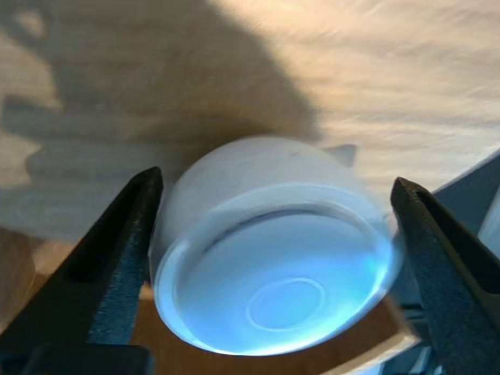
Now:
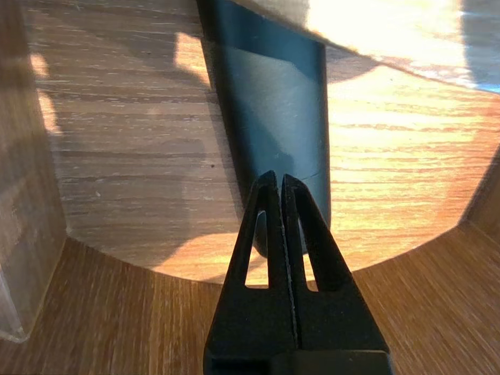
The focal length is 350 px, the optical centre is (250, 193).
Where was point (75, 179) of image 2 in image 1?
[42, 241]
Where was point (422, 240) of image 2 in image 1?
hidden
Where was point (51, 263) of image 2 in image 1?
[27, 294]
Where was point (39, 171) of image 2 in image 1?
[18, 243]
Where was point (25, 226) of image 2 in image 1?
[9, 278]
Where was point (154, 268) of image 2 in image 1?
hidden
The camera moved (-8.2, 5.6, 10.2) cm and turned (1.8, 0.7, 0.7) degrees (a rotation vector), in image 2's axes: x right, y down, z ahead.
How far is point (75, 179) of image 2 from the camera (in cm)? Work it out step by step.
Match in image 1: (42, 241)
Lens distortion: small
With the camera's turn undone = (42, 241) rotated by (-1.8, -0.7, -0.7) degrees = (36, 255)
Shift in y = 255 - 179 = 76 px
Pixels from centre = 255 - 193 = 62 px
Depth = (focal length × move down - pixels from centre × move ahead) / shift = (350 × 5.6 - 62 × 10.2) / 76 = (1960 - 632.4) / 76 = 1327.6 / 76 = 17.5 cm
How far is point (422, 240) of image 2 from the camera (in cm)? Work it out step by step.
Match in image 1: hidden, so can't triangulate
Depth ≈ 23.7 cm
